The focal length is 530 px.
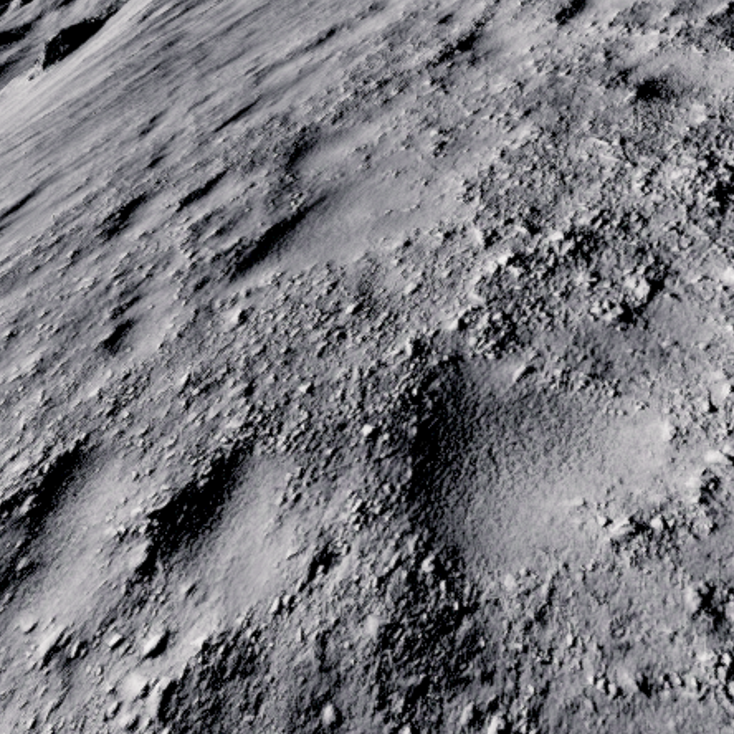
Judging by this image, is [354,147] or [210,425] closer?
[210,425]

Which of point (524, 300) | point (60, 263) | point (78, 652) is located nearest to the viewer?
point (78, 652)

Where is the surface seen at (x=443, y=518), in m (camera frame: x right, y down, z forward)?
(0.28, 0.56, 1.94)

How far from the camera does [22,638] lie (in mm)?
2176

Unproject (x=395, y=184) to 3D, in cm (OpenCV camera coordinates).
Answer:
(21, -137, 407)

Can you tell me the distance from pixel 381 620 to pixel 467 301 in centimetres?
166

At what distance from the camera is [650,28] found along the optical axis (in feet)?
14.5

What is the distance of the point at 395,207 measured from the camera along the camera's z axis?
381 centimetres

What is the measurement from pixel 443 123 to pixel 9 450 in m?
4.11

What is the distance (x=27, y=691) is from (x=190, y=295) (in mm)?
2660

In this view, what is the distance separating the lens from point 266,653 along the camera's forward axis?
1784 millimetres

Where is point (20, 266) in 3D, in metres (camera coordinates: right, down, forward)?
(-3.92, -1.12, 5.92)

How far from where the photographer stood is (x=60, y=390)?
3.59 metres

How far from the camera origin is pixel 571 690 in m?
1.43

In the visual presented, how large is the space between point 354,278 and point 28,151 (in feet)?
40.0

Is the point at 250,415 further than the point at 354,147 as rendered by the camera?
No

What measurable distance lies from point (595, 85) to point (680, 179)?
1610 mm

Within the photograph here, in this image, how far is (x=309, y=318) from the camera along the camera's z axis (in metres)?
3.18

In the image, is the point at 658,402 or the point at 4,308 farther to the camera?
the point at 4,308

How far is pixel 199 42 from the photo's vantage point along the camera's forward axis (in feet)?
45.3

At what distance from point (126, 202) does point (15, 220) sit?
2.63m

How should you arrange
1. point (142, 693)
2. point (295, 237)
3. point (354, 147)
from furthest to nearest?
point (354, 147), point (295, 237), point (142, 693)

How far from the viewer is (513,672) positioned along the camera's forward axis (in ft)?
4.95
